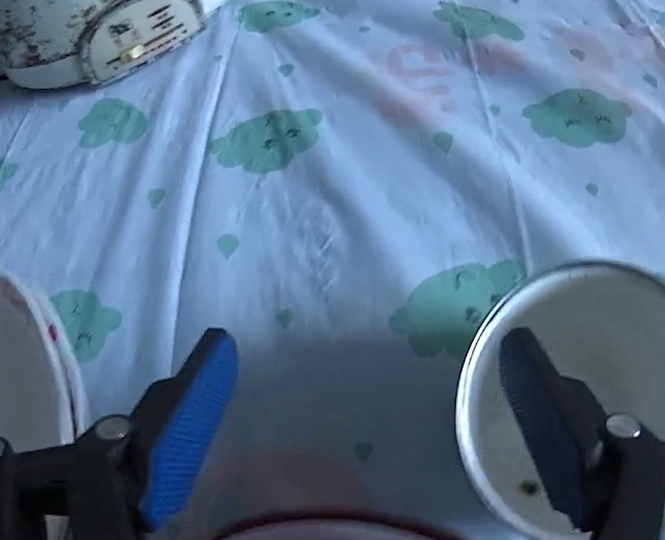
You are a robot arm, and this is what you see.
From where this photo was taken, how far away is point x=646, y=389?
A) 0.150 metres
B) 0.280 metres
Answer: A)
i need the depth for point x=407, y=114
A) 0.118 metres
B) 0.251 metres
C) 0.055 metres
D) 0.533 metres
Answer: B)
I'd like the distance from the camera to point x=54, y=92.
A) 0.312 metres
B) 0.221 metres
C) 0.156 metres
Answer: A)
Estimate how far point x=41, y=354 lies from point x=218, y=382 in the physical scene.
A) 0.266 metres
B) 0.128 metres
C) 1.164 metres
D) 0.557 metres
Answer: B)
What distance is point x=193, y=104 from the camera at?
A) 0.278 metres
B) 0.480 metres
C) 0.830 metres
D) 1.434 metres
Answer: A)
